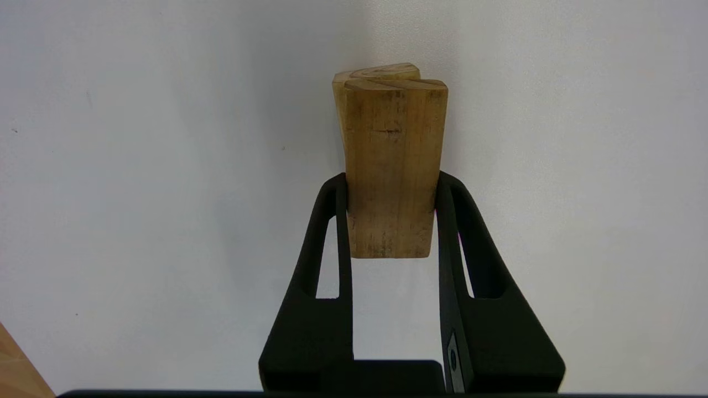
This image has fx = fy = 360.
What's the distance to the surface at x=599, y=25 from the camera position?
A. 12.5 inches
B. 6.8 inches
C. 3.7 inches
Answer: B
What distance separates the surface at x=168, y=120 from the camera?
A. 13.8 inches
B. 7.2 inches
Answer: B
the surface at x=275, y=111 vs the rectangular building blocks near x=390, y=166, which is further away
A. the rectangular building blocks near x=390, y=166
B. the surface at x=275, y=111
Answer: B
So which is further, the surface at x=201, y=323 or the surface at x=500, y=87?
A. the surface at x=500, y=87
B. the surface at x=201, y=323
Answer: B
Now find how far the surface at x=275, y=111 is from the rectangular building blocks near x=390, y=166.
A. 3.5 inches
B. 9.4 inches
C. 2.2 inches
D. 5.8 inches
Answer: A
